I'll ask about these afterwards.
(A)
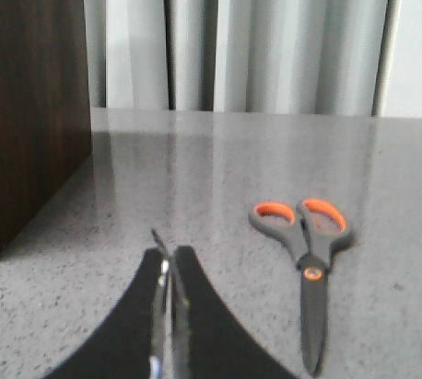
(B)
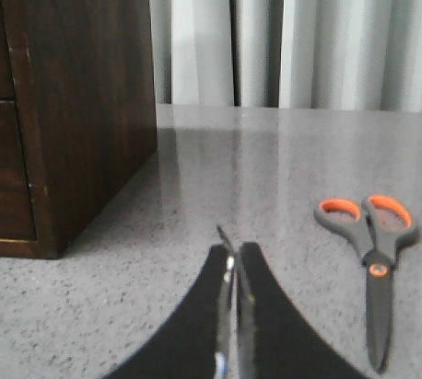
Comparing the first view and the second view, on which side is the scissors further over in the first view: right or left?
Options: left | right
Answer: left
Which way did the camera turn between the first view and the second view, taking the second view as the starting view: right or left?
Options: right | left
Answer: right
